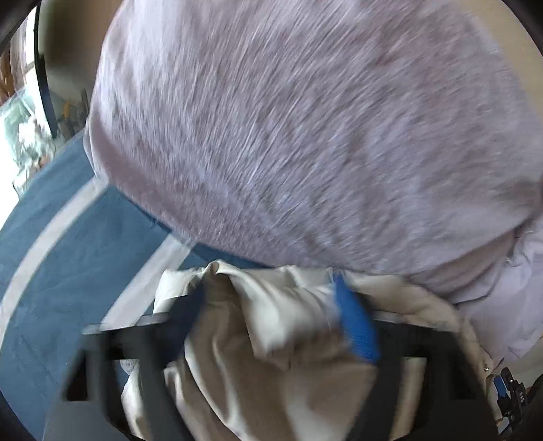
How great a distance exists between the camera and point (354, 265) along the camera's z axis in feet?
0.604

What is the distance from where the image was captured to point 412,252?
14.7cm

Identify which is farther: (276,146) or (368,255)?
(368,255)

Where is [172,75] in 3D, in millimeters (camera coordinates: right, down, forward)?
(-68, -101, 110)

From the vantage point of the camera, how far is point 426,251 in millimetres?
142

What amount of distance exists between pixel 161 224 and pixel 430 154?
0.224m

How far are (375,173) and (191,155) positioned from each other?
0.426 ft

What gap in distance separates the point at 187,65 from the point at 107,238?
0.165 meters

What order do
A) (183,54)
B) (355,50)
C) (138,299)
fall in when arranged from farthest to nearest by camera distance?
(138,299) > (183,54) > (355,50)

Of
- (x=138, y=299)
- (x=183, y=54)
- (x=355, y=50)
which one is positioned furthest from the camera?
(x=138, y=299)

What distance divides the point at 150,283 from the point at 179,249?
4.3cm

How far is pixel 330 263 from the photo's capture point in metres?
0.190

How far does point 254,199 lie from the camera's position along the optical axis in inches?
6.34

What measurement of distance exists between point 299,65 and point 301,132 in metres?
0.040

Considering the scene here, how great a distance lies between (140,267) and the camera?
160 mm

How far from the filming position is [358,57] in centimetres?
8.2

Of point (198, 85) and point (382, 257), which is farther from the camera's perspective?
point (382, 257)

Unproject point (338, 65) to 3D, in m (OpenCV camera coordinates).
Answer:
(0.036, -0.083, 0.088)

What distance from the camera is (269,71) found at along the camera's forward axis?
0.099 m

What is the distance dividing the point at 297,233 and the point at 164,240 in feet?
0.397

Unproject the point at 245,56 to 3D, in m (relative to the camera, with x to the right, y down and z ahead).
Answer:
(-0.015, -0.095, 0.096)

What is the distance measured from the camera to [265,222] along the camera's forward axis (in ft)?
0.574
